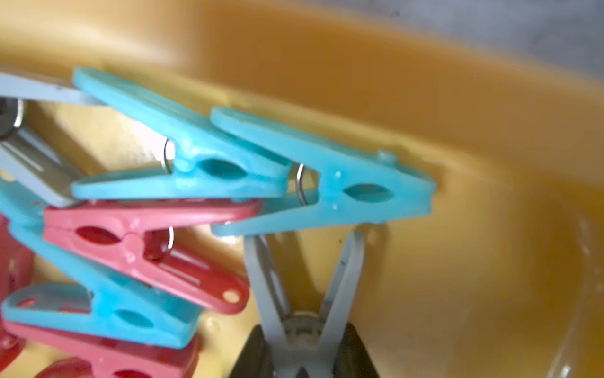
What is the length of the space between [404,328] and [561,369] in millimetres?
48

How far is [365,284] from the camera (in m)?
0.097

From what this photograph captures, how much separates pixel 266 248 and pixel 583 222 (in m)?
0.085

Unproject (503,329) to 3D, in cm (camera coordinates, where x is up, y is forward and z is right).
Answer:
(-3.9, 9.8, 6.0)

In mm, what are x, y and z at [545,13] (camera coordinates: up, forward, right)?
(39, 72, 58)

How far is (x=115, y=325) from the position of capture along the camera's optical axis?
0.305 feet

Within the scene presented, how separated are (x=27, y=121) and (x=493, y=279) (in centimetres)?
13.7

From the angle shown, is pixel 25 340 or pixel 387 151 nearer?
pixel 387 151

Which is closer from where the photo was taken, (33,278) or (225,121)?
(225,121)

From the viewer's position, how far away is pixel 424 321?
9.9 centimetres

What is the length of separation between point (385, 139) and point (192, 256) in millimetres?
63

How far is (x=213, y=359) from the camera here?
110mm

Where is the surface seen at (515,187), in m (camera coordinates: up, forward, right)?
(0.001, 0.083, 0.056)

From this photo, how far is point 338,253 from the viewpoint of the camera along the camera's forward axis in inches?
3.68

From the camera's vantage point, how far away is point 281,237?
0.306 ft

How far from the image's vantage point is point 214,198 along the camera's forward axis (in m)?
0.082

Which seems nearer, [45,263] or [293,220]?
[293,220]

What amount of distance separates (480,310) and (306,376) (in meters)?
0.053

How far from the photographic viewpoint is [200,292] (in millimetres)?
90

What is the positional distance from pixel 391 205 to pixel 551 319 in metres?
0.063

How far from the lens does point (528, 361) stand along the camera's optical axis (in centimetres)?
10.1
